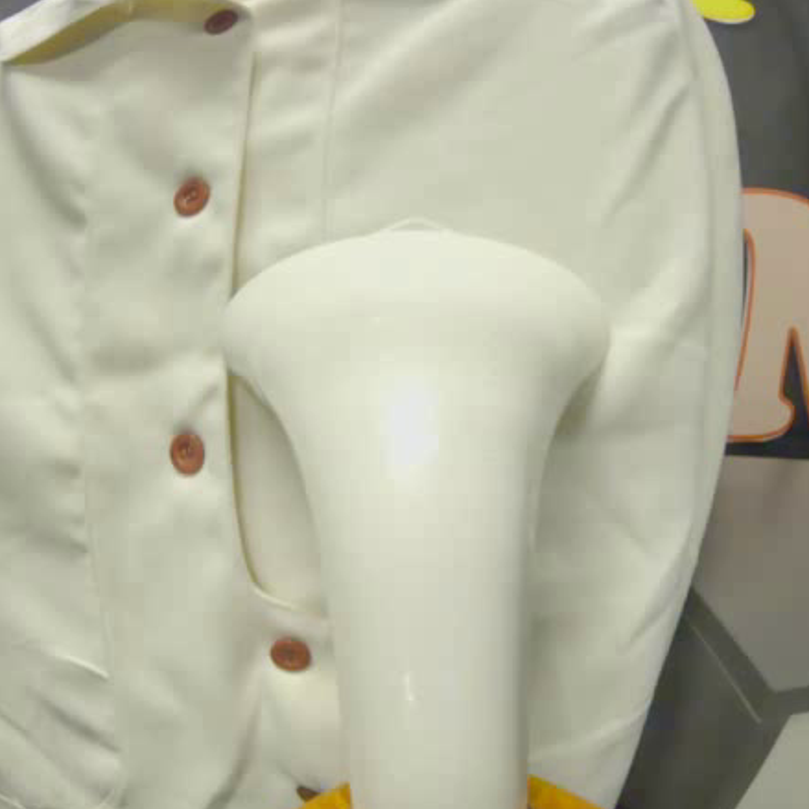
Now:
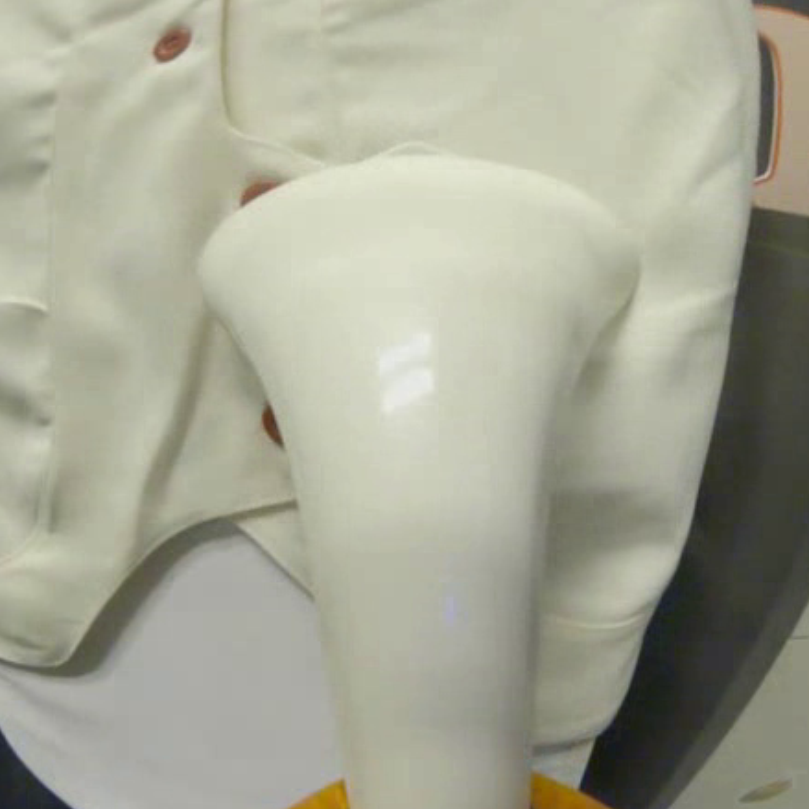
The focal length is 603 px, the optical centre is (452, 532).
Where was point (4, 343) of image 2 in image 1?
[73, 684]
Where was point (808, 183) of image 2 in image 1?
[767, 395]
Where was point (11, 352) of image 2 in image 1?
[81, 693]
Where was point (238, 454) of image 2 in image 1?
[286, 798]
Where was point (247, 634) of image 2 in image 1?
out of view
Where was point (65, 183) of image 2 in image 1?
[114, 574]
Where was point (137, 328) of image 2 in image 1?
[199, 711]
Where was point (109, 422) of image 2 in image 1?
[178, 763]
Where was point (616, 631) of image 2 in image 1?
out of view
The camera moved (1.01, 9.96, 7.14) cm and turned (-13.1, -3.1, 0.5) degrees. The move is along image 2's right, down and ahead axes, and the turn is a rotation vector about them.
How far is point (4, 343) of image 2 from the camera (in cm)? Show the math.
Same point in image 1: (73, 684)
Lens distortion: too large to triangulate
Depth ≈ 15.8 cm
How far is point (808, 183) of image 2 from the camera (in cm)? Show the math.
Same point in image 1: (767, 395)
Lens distortion: too large to triangulate
Depth ≈ 40.9 cm
